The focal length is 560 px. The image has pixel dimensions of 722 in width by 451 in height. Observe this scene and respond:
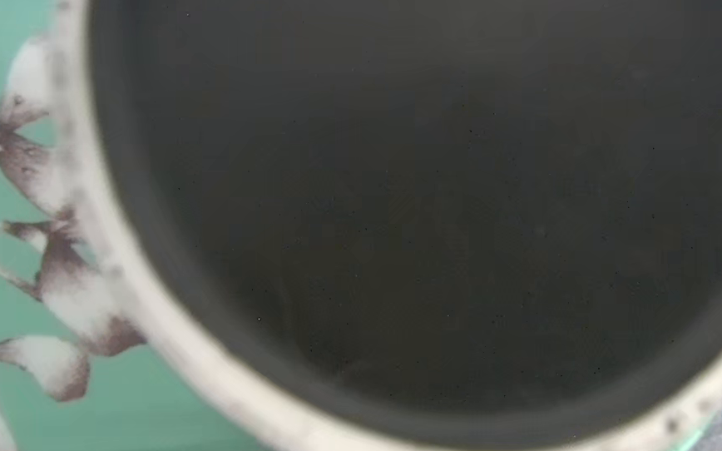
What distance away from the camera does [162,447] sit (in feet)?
0.475

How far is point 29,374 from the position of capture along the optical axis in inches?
5.70

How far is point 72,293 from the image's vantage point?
0.145 m

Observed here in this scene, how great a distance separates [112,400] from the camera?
14.5cm

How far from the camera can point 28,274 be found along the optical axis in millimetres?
146

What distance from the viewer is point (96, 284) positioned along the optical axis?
14.5 centimetres

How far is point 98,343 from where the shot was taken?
0.145 meters

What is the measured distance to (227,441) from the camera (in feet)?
0.476

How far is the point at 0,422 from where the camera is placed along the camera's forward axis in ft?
0.473
